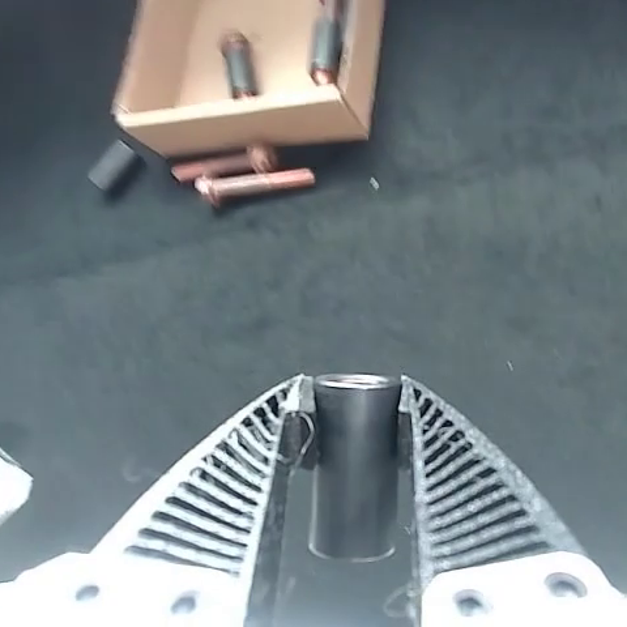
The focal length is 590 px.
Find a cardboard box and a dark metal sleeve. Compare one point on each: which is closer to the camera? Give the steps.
Cardboard box: pixel (163, 116), depth ≈ 35.9 cm
Dark metal sleeve: pixel (355, 480), depth ≈ 12.5 cm
Comparison: 12.5 < 35.9
Closer: dark metal sleeve
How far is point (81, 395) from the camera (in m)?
0.387
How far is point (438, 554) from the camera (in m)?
0.086
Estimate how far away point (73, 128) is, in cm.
46.2
